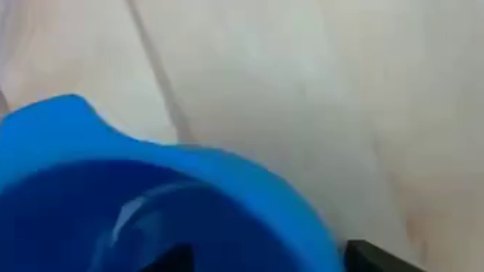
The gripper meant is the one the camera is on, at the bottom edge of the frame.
L/R offset to the blue cup at (x=121, y=264) from the tips? Give it in inches. Just the number. Use signs: + is right.
-1.5
